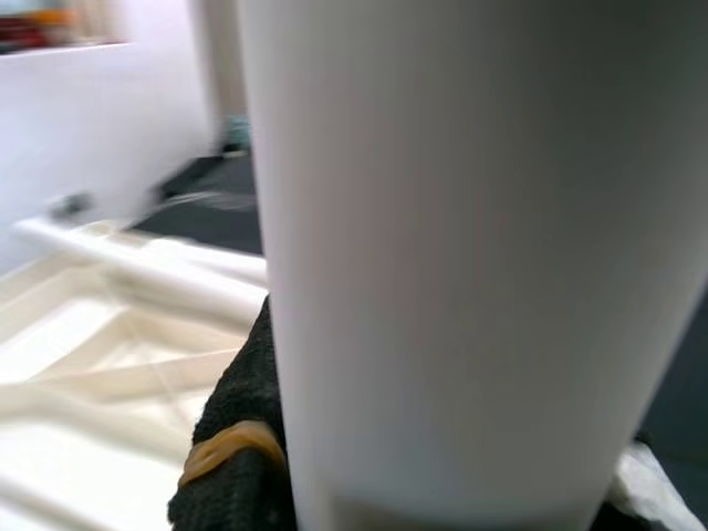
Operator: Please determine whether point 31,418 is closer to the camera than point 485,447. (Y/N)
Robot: N.
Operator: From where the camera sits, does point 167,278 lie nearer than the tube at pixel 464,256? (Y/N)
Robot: N.
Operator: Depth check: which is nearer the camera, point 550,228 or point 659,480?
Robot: Point 550,228.
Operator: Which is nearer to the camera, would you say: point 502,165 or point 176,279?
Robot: Point 502,165.
